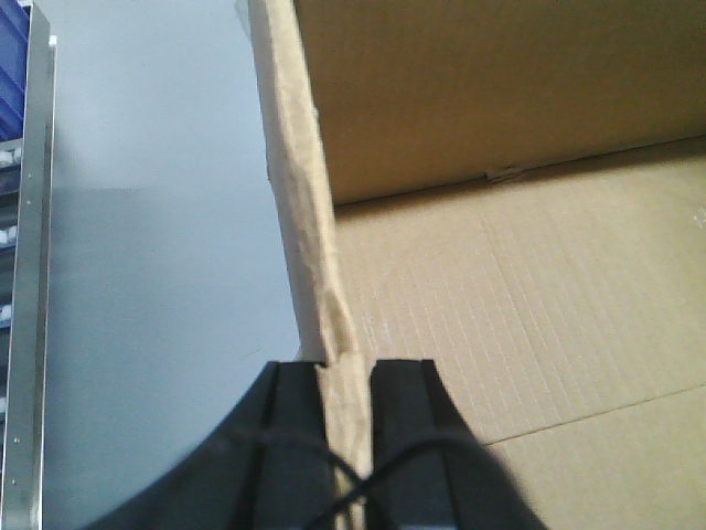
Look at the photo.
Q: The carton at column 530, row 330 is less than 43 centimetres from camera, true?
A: yep
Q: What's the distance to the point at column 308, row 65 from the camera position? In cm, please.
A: 23.6 centimetres
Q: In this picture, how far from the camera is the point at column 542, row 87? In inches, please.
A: 11.1 inches
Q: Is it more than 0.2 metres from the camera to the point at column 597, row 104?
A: yep
